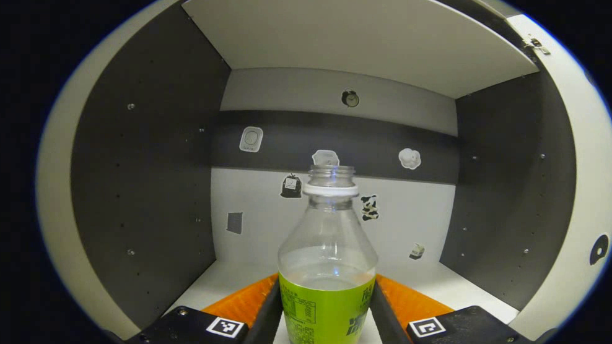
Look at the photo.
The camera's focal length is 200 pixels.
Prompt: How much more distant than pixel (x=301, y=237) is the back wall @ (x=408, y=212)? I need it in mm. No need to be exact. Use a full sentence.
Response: Compared with pixel (x=301, y=237), the back wall @ (x=408, y=212) is farther from the lens by 217mm.

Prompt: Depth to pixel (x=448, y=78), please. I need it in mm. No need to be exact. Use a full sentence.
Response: From where the picture was taken, pixel (x=448, y=78) is about 258mm away.

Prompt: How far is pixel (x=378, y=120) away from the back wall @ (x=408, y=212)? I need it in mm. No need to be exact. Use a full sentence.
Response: The real-world distance between pixel (x=378, y=120) and the back wall @ (x=408, y=212) is approximately 199mm.

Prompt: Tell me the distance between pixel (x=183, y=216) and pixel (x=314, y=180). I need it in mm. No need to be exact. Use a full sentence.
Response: The 3D distance between pixel (x=183, y=216) and pixel (x=314, y=180) comes to 223mm.

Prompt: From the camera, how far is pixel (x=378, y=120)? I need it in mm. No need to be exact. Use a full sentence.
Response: The camera is separated from pixel (x=378, y=120) by 324mm.

